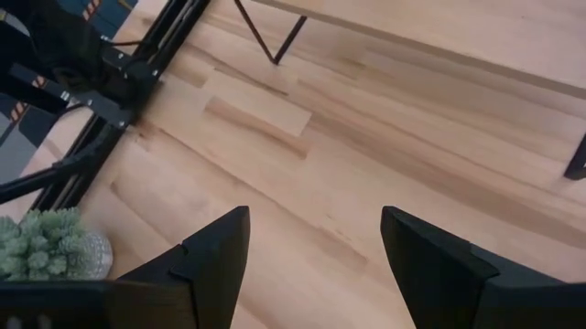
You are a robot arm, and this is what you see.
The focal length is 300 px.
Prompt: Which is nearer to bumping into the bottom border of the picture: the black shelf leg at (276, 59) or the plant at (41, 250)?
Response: the plant

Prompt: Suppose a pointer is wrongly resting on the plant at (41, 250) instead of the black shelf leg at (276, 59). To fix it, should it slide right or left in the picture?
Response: right

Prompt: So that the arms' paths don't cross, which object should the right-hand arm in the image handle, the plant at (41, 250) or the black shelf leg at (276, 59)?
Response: the black shelf leg

